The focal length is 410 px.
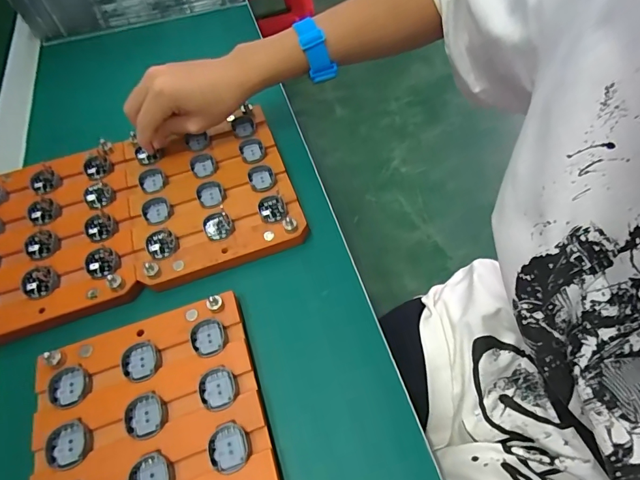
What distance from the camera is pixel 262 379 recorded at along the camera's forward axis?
303 mm

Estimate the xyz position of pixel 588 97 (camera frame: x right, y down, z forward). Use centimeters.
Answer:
(16.4, -8.7, 23.8)

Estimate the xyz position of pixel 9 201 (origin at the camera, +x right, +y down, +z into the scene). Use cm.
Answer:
(-29.5, -3.7, 41.4)

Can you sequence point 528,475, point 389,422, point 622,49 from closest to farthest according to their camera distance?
1. point 622,49
2. point 389,422
3. point 528,475

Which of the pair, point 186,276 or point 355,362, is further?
point 186,276

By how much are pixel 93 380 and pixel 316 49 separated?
0.331 metres

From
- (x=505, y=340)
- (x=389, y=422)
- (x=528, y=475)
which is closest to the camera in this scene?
(x=389, y=422)

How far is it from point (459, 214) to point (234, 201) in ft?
3.145

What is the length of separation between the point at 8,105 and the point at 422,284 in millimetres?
983

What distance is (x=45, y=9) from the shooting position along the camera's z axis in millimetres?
572

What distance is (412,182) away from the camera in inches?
52.09

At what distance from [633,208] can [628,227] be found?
0.047 ft

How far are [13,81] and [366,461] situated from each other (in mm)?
777

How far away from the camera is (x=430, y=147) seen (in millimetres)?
1401

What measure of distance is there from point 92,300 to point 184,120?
17.9 centimetres

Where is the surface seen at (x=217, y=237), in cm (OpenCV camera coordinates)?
(-8.9, -0.3, 36.6)

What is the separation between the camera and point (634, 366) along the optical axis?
26.9cm

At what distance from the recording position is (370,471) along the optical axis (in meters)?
0.282

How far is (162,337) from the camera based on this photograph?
0.321 m

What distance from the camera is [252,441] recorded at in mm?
274

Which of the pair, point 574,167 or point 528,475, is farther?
point 528,475

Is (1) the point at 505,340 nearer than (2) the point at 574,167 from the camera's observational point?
No

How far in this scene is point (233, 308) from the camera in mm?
331
